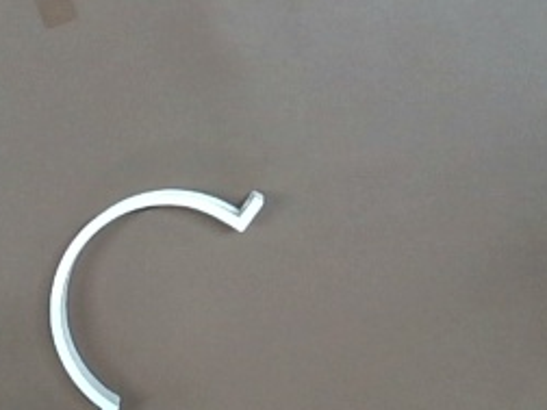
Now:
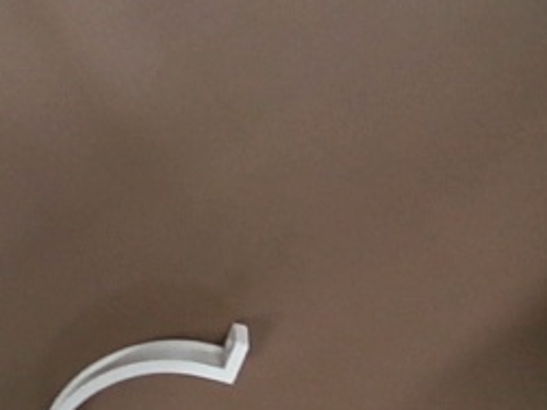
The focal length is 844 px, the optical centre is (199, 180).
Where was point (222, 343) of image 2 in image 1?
[240, 205]
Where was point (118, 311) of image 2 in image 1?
[165, 158]
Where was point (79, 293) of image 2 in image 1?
[139, 135]
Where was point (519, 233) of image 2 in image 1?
[490, 180]
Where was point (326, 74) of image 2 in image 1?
[372, 16]
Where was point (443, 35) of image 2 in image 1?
[465, 11]
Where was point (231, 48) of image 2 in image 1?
out of view
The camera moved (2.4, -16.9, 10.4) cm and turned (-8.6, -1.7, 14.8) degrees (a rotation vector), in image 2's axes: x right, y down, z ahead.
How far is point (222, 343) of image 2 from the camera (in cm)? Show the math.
Match in image 1: (240, 205)
Lens distortion: small
Without the rotation = (240, 205) rotated by (8.6, 1.7, -14.8) degrees = (254, 64)
Disparity in y = 64 - 343 = -279 px
Pixels from centre = 64 - 180 = -116 px
Depth = (focal length * move down - pixels from centre * move ahead) / disparity = (844 * (-16.9) - (-116) * 10.4) / (-279) = (-14263.6 - (-1206.4)) / (-279) = -13057.2 / (-279) = 46.8 cm
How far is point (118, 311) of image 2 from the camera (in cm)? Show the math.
Match in image 1: (165, 158)
Lens distortion: small
Without the rotation = (165, 158) rotated by (8.6, 1.7, -14.8) degrees = (169, 38)
Disparity in y = 38 - 311 = -273 px
Pixels from centre = 38 - 180 = -142 px
Depth = (focal length * move down - pixels from centre * move ahead) / disparity = (844 * (-16.9) - (-142) * 10.4) / (-273) = (-14263.6 - (-1476.8)) / (-273) = -12786.8 / (-273) = 46.8 cm
